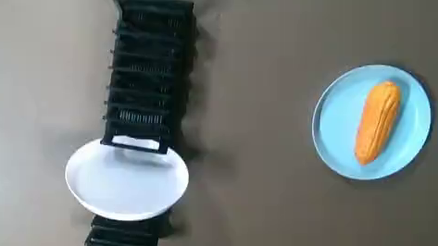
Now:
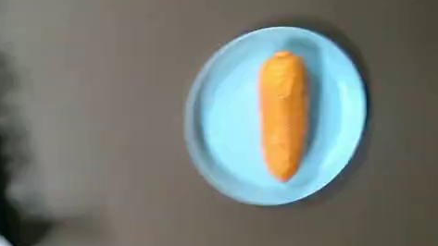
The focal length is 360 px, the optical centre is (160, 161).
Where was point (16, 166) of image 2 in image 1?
[189, 107]
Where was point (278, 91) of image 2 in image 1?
[381, 102]
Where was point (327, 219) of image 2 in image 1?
[381, 200]
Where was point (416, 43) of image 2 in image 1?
out of view
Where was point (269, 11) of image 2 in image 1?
[385, 54]
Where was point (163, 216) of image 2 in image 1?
[275, 167]
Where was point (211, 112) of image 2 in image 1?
[329, 107]
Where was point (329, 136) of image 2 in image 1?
[399, 143]
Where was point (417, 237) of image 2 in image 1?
out of view
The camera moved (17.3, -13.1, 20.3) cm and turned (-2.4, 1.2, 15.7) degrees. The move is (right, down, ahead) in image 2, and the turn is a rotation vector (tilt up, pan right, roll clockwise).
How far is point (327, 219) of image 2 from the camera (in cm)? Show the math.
In image 1: (381, 200)
Lens distortion: small
With the camera's turn undone = (381, 200) rotated by (2.4, -1.2, -15.7) degrees = (371, 125)
Shift in y = 125 - 219 = -94 px
Pixels from centre = 125 - 161 = -36 px
Depth = (focal length * move down - pixels from centre * move ahead) / shift = (360 * (-13.1) - (-36) * 20.3) / (-94) = (-4716 - (-730.8)) / (-94) = -3985.2 / (-94) = 42.4 cm
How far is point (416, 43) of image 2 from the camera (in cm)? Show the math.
In image 1: out of view, so can't triangulate
Depth ≈ 37.0 cm
